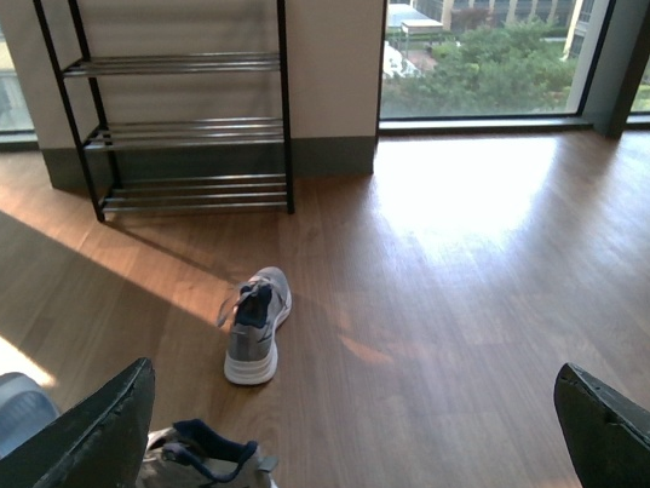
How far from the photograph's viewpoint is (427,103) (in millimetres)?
1759

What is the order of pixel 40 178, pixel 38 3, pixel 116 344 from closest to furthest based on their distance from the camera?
pixel 116 344 → pixel 38 3 → pixel 40 178

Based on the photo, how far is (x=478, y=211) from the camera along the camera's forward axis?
131.7 centimetres

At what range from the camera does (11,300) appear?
3.067ft

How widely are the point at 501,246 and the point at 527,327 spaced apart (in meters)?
0.305

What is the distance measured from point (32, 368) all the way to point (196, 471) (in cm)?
42.6

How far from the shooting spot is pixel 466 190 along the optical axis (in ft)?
4.683

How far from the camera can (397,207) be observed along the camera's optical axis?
1.326m

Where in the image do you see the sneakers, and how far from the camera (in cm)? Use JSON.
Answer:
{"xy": [210, 480], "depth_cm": 53.6}

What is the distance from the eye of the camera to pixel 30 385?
0.663 m

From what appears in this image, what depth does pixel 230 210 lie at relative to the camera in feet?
4.264

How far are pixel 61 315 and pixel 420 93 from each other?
136.7 cm

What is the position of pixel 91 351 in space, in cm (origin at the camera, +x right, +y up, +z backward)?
(-40.8, -18.8, -82.2)

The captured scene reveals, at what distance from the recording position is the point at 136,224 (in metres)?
1.222

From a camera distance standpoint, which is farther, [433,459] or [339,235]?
[339,235]

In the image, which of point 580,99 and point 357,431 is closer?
point 357,431

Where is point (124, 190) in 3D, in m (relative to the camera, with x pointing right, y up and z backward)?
(-0.586, 0.155, -1.399)

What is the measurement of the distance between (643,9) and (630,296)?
1040mm
